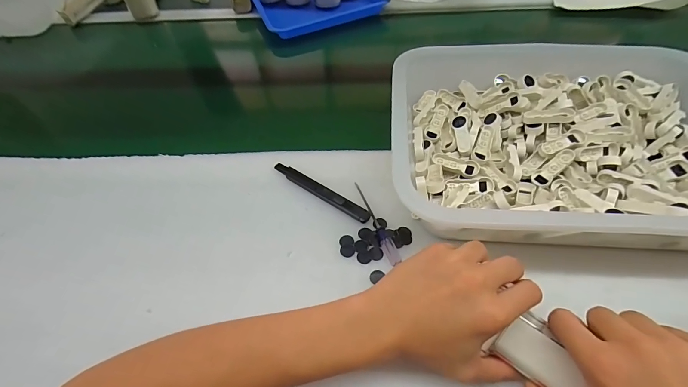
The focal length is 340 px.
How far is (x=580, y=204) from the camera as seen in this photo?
0.32 metres

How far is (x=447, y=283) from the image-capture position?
0.747ft

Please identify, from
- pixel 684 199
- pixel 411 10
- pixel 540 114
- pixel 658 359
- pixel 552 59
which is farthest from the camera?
pixel 411 10

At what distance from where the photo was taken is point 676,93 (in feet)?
1.26

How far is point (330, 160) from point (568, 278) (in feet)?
0.93

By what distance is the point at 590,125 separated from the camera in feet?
1.21

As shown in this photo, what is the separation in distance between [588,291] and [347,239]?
0.23 metres

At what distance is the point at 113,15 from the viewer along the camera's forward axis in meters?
0.81

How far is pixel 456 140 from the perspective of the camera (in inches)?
14.98

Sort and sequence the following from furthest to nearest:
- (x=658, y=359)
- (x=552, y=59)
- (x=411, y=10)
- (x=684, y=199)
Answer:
(x=411, y=10)
(x=552, y=59)
(x=684, y=199)
(x=658, y=359)

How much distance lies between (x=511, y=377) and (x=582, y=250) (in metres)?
0.16

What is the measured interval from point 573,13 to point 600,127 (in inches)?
16.93

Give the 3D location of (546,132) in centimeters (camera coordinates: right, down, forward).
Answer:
(22.9, -6.9, 38.1)

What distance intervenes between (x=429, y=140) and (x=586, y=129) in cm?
16.6

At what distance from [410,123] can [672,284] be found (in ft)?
0.98

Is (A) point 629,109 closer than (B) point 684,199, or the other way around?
(B) point 684,199

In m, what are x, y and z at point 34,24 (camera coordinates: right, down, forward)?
(-0.709, -0.386, 0.768)

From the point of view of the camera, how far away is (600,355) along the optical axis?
205 millimetres

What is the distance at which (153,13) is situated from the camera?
725mm

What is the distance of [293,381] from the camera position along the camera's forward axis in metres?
0.23

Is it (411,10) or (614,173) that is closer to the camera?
(614,173)

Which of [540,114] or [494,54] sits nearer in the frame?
[540,114]

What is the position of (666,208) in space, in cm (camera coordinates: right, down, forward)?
(28.2, 1.3, 29.4)
